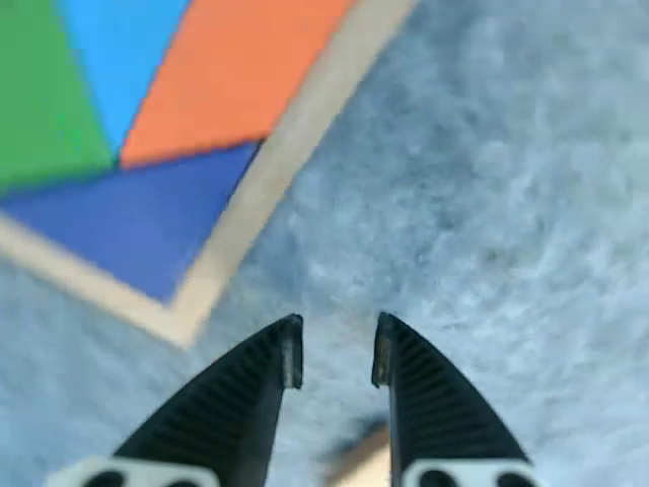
How far is the spot at [341, 358] to the spot at [227, 437] (cm)? Format: JSON -> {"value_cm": 5.6}
the depth at the spot at [548, 67] (cm)? Format: JSON -> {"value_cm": 10.0}
Which has the lower depth value, the spot at [227, 437] or the spot at [65, 167]? Format: JSON -> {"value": "spot at [227, 437]"}
